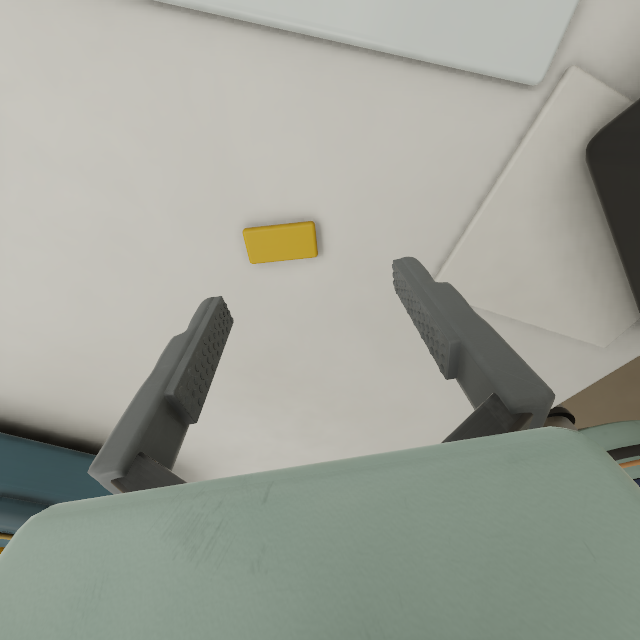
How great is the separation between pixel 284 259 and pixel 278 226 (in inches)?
1.00

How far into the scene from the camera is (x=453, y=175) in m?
0.198

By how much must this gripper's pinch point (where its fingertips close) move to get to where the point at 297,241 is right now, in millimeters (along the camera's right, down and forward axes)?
(-12, -46, 77)

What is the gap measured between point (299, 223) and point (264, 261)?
4.0cm

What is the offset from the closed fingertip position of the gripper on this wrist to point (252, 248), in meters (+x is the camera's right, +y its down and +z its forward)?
(-0.046, -0.041, 0.079)

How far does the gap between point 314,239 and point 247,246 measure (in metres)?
0.051

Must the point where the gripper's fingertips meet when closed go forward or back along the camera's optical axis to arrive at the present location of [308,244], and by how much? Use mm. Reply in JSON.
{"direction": "forward", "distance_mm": 79}

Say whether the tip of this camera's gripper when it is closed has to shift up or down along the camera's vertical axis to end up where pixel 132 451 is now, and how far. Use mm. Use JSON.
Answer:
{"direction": "down", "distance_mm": 46}

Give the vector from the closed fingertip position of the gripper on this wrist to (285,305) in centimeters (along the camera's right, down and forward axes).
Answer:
(-2.6, 0.0, 11.8)

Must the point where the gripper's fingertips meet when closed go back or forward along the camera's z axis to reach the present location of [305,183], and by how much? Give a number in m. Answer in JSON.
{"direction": "forward", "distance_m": 0.062}

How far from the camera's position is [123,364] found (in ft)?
0.926

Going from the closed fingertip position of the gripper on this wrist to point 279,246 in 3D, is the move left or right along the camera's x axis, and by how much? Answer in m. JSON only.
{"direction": "left", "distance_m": 0.026}

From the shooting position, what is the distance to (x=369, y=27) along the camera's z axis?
0.147 meters

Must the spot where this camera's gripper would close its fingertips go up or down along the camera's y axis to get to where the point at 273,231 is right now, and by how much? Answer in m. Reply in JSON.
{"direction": "up", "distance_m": 0.052}

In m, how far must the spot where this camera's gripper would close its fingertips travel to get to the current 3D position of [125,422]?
0.086

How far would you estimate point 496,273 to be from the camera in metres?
0.237

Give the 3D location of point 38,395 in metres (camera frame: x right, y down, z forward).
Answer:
(-0.305, 0.082, 0.301)

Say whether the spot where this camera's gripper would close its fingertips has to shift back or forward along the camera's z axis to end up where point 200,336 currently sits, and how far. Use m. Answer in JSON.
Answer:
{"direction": "back", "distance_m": 0.028}

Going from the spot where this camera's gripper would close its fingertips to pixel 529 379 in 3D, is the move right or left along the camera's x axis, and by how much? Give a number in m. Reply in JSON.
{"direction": "right", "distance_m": 0.052}

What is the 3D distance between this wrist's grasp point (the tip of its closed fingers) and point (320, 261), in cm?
10.2
